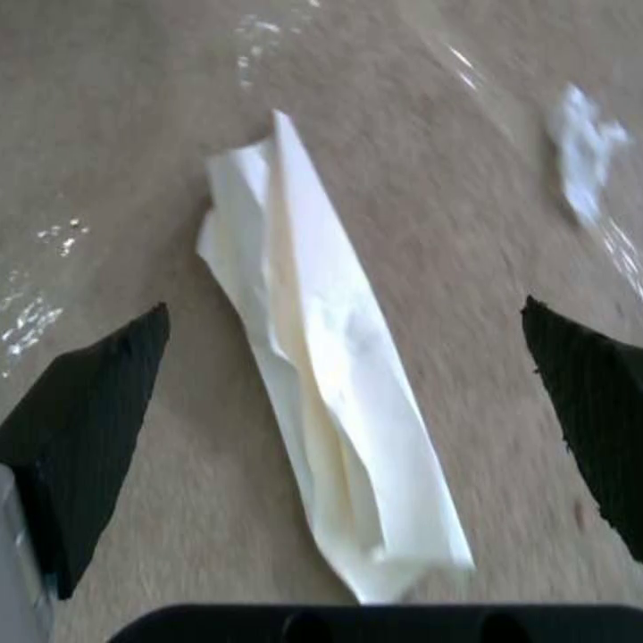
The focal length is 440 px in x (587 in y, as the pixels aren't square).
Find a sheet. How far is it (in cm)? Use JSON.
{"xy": [330, 384], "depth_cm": 25.6}
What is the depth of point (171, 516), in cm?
24.2
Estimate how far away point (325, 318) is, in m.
0.265
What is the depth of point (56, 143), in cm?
27.2
